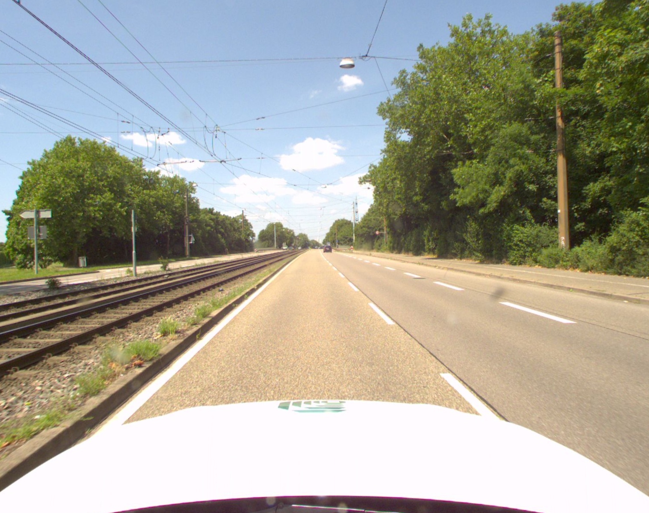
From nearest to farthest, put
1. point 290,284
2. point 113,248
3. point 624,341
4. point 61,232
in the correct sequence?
point 624,341 < point 290,284 < point 61,232 < point 113,248

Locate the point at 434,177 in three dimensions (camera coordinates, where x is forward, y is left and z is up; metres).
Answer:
(37.31, -9.72, 6.94)

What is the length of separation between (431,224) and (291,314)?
118 ft

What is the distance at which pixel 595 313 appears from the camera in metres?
9.33

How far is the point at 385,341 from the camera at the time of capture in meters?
6.68

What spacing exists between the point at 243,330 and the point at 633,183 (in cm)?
1608

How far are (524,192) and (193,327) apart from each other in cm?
2319

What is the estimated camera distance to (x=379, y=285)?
15.9m

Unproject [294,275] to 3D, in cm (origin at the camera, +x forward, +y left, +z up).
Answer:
(2109, 156, -93)

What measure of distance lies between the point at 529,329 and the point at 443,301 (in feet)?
11.6

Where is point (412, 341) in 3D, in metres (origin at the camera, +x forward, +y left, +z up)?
(6.63, -1.36, -1.31)

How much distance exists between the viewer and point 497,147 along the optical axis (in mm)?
24817

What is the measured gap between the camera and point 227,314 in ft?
30.4

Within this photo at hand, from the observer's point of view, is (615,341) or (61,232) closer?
(615,341)

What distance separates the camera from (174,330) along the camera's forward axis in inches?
251

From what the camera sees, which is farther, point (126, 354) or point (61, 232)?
point (61, 232)

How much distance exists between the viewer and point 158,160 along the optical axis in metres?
20.3

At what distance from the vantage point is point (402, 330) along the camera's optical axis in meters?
7.46

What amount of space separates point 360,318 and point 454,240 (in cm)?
2834

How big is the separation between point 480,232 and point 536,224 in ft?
21.9

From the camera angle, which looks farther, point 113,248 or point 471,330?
point 113,248

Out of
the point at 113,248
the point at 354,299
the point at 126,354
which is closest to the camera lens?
the point at 126,354

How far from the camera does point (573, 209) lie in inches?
857
